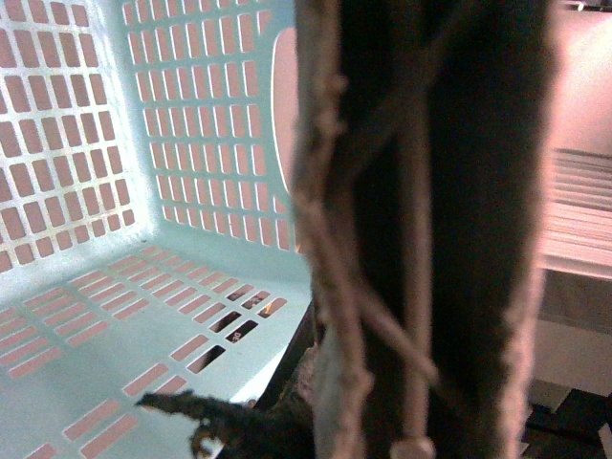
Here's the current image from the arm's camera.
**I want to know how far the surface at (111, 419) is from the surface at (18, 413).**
5.0 centimetres.

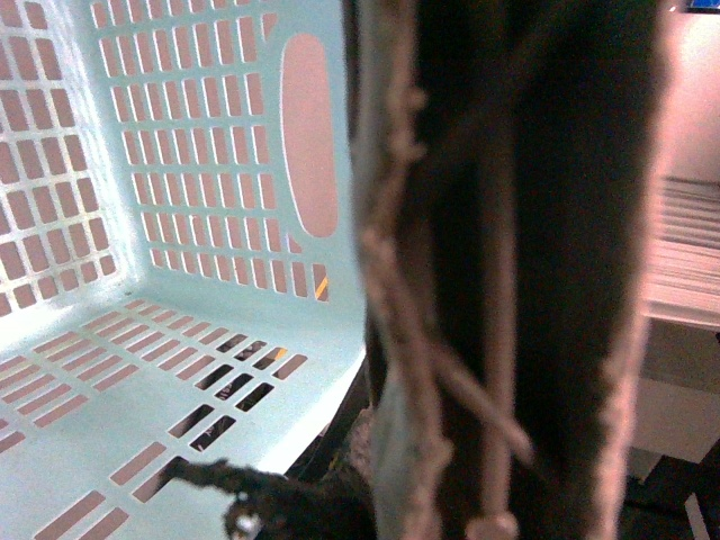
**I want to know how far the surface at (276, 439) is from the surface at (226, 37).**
20.3 centimetres.

